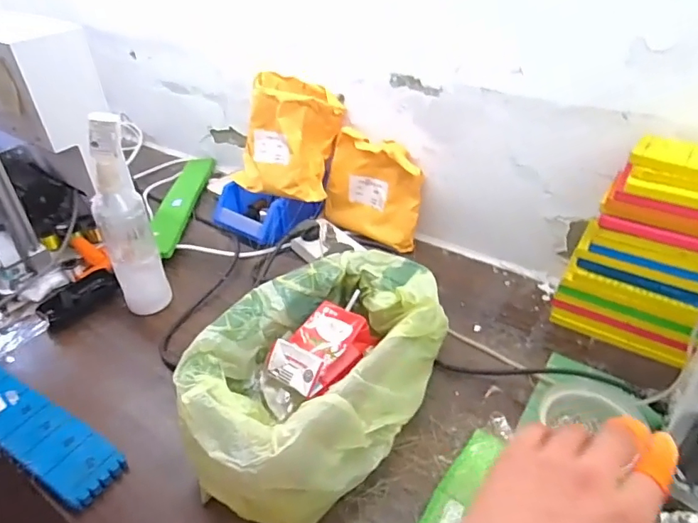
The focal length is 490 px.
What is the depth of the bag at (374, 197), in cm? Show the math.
Endpoints: (328, 173), (421, 205)
Real size ≈ 16.0 cm
Size in pixels = √((421 − 328)² + (205 − 173)²) = 98 px
Depth = focal length × real size ÷ size in pixels = 490 × 16.0 ÷ 98 = 80.0 cm
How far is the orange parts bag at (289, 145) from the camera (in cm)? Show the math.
Endpoints: (303, 80), (278, 196)
Real size ≈ 19.7 cm
Size in pixels = √((303 − 278)² + (196 − 80)²) = 119 px
Depth = focal length × real size ÷ size in pixels = 490 × 19.7 ÷ 119 = 81.1 cm
